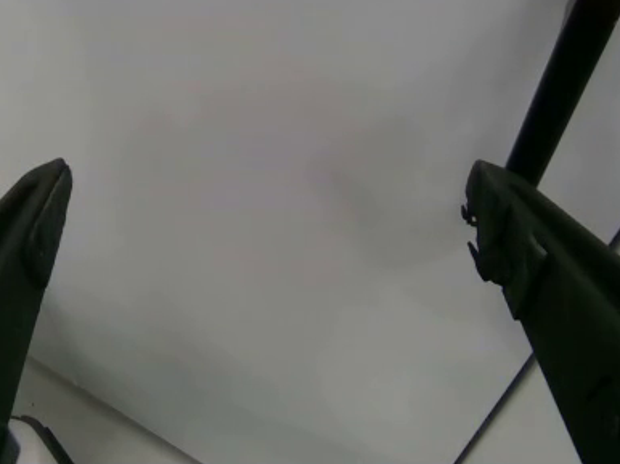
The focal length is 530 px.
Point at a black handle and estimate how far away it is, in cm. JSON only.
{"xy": [575, 61], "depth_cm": 14.5}
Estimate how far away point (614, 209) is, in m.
0.18
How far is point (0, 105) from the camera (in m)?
0.33
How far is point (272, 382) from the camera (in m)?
0.37
